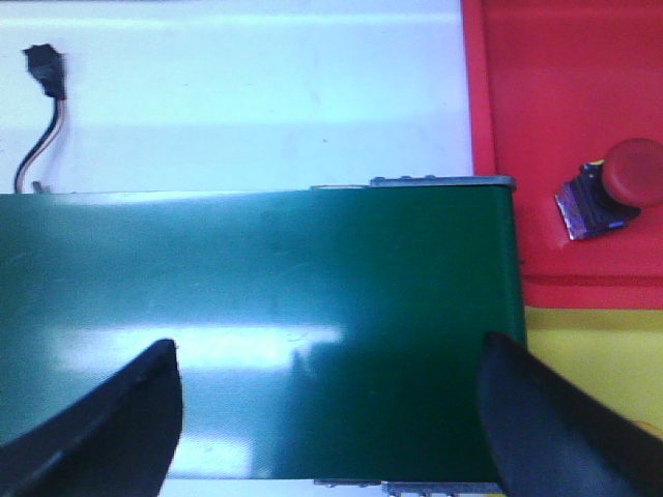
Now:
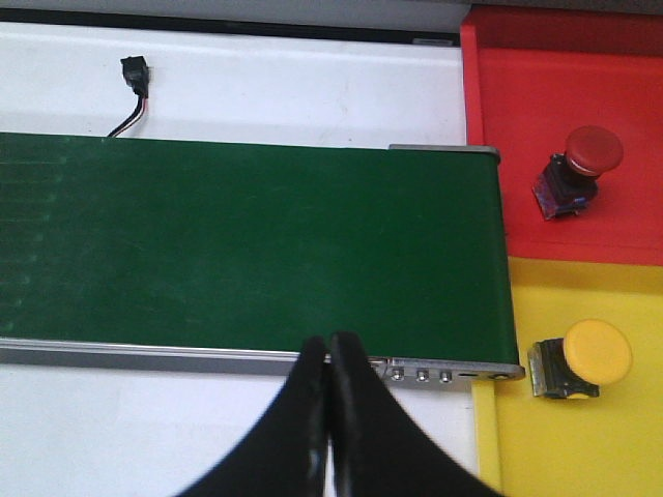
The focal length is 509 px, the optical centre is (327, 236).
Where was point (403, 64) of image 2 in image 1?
[388, 25]
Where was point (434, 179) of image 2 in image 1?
[431, 228]
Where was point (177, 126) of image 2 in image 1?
[106, 137]
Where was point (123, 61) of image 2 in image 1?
[27, 52]
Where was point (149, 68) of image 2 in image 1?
[62, 56]
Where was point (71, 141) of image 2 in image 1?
out of view
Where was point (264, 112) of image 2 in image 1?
[214, 108]
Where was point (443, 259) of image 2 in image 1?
[445, 343]
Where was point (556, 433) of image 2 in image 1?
out of view
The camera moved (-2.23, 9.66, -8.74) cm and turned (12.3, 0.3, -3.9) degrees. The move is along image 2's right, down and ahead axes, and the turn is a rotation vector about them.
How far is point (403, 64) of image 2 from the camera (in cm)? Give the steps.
Match in image 1: (388, 25)
Lens distortion: small
Corrected for the turn = (388, 25) rotated by (-12.3, -0.3, 3.9) degrees = (391, 148)
Parallax in y = 148 - 64 = 84 px
Pixels from centre = 148 - 236 = -88 px
Depth = (focal length * move down - pixels from centre * move ahead) / parallax = (509 * 9.66 - (-88) * (-8.74)) / 84 = (4916.94 - 769.12) / 84 = 4147.82 / 84 = 49.4 cm
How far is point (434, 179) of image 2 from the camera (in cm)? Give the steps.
Match in image 1: (431, 228)
Lens distortion: small
Corrected for the turn = (431, 228) rotated by (-12.3, -0.3, 3.9) degrees = (427, 346)
Parallax in y = 346 - 179 = 167 px
Pixels from centre = 346 - 236 = 110 px
Depth = (focal length * move down - pixels from centre * move ahead) / parallax = (509 * 9.66 - 110 * (-8.74)) / 167 = (4916.94 - (-961.4)) / 167 = 5878.34 / 167 = 35.2 cm
